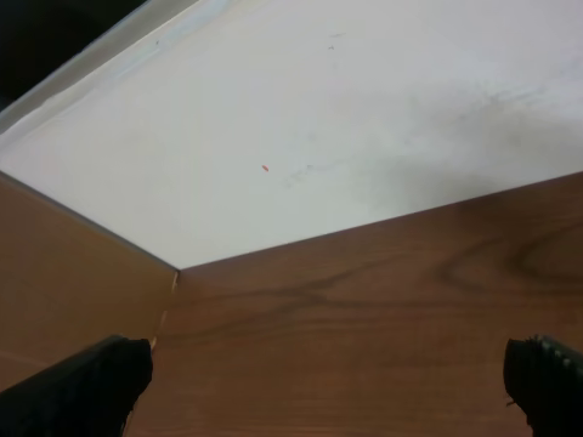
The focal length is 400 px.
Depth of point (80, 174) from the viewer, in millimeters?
about 584 mm

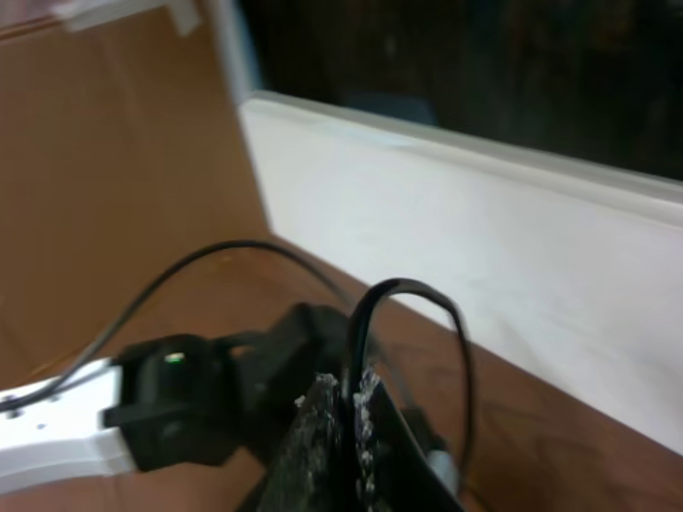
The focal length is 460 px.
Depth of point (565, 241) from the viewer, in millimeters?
about 608 mm

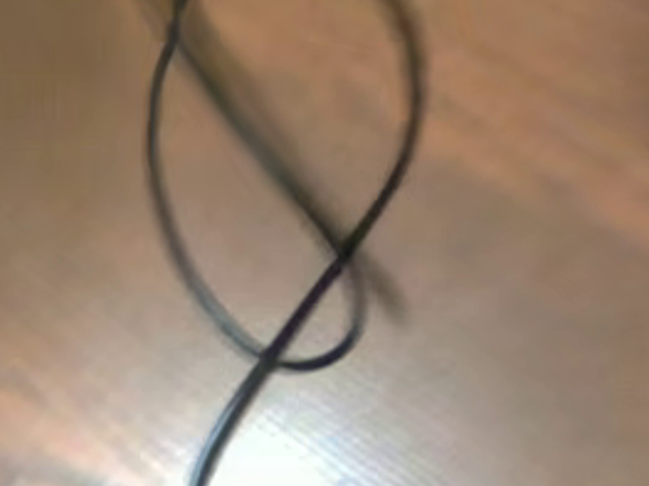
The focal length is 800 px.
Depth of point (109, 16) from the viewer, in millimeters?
about 379 mm

